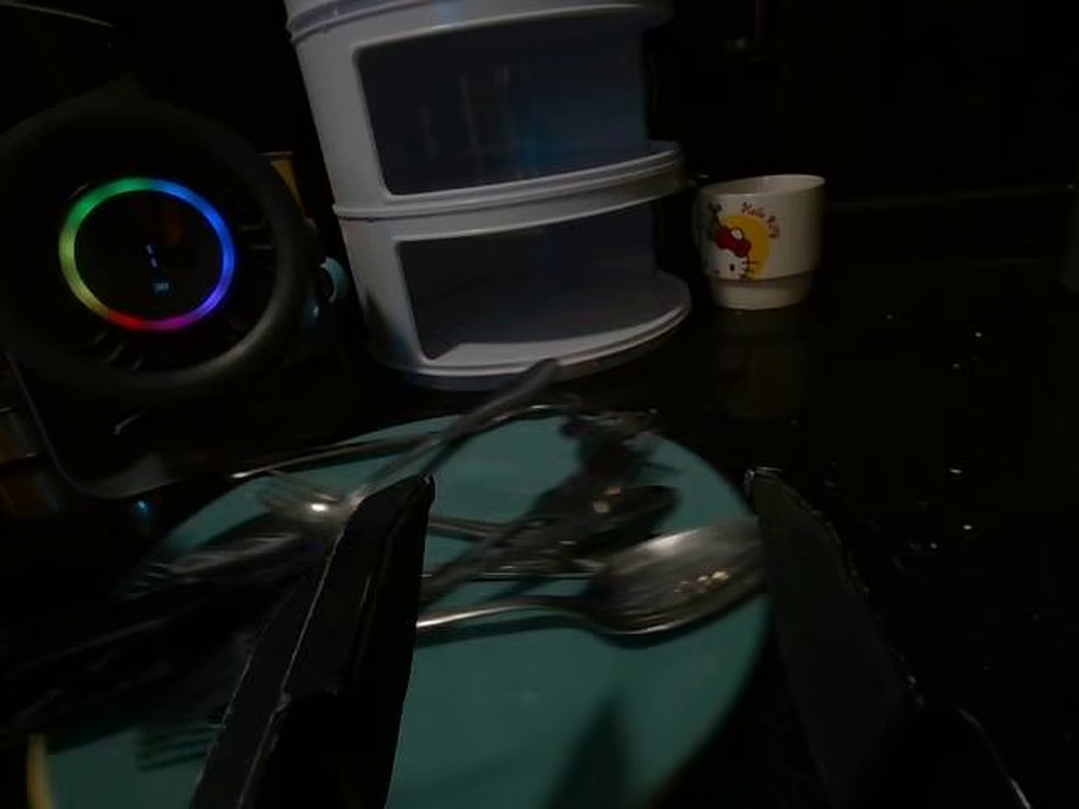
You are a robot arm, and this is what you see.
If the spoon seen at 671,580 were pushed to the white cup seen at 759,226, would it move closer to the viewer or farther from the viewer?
Farther

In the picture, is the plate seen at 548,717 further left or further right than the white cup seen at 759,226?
Left

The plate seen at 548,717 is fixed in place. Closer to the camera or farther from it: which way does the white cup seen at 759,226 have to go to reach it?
Closer

